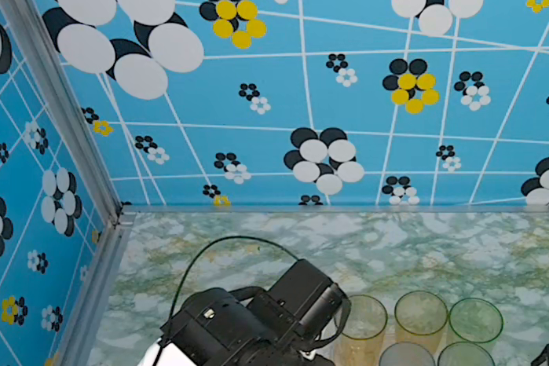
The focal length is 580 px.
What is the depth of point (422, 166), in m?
1.207
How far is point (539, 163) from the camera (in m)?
1.189
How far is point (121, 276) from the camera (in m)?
1.129
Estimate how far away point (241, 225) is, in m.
1.217
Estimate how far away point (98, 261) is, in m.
1.208
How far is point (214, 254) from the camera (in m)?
1.155
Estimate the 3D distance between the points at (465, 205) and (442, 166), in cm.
12.4
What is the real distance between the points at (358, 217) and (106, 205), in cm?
53.6
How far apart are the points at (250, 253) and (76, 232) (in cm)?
34.6
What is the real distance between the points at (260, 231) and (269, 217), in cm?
4.1
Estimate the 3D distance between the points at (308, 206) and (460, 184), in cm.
33.4
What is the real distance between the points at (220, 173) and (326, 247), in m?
0.275
